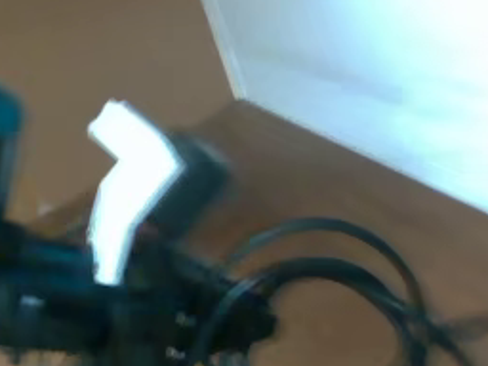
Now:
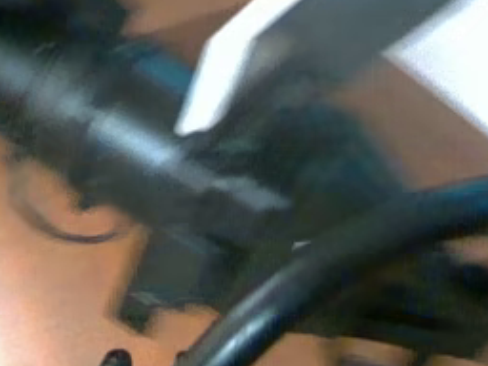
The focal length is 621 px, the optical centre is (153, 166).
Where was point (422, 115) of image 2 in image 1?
[368, 186]
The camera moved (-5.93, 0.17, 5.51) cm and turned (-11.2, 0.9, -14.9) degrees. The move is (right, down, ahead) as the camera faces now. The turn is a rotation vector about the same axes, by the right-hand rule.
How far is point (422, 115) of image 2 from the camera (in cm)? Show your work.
In image 1: (368, 186)
Lens distortion: small
With the camera's turn undone = (368, 186) rotated by (11.2, -0.9, 14.9) degrees = (361, 119)
Disparity in x = 361 - 422 = -61 px
Pixels from centre = 361 - 153 = 208 px
Depth = (focal length * move right - pixels from centre * move ahead) / disparity = (621 * (-5.93) - 208 * 5.51) / (-61) = (-3682.53 - 1146.08) / (-61) = -4828.61 / (-61) = 79.2 cm
